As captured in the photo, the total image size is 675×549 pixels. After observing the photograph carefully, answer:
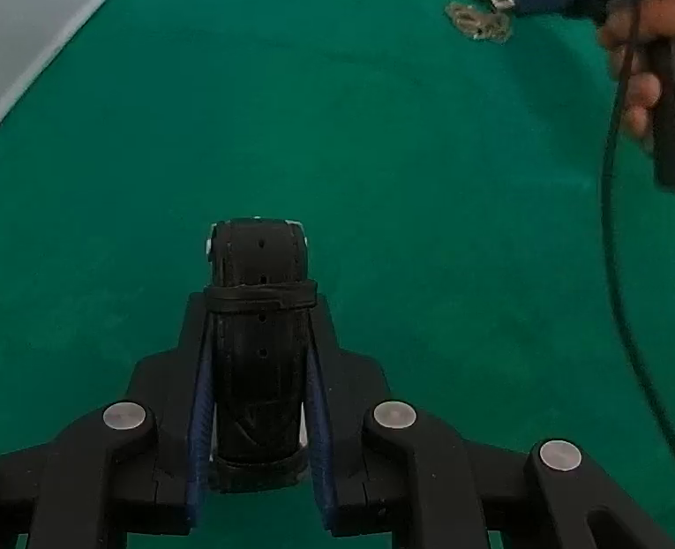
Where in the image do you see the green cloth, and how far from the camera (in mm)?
(347,135), 229 mm

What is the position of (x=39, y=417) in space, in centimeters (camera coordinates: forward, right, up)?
(13.6, -8.2, -4.5)

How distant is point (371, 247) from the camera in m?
0.206

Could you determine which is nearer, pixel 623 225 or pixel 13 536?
pixel 13 536

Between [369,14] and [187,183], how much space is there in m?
0.162

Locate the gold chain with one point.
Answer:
[479,25]

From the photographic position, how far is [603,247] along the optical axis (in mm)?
251

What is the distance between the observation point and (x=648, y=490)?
0.190m

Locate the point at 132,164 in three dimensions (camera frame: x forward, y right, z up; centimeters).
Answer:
(18.5, -7.4, 3.9)

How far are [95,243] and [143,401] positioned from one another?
0.337 ft

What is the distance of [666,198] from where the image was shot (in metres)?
0.292

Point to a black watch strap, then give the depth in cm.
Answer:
[260, 356], 10.3 cm

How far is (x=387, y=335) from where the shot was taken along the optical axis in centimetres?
19.0

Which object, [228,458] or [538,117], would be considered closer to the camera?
[228,458]

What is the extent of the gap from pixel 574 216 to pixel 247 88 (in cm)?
17.0

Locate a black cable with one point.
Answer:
(617, 293)

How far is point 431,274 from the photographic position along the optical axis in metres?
0.209

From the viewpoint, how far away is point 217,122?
0.208 m

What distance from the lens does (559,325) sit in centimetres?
21.8

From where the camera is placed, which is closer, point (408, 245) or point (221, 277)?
point (221, 277)

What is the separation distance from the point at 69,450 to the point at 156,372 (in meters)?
0.024
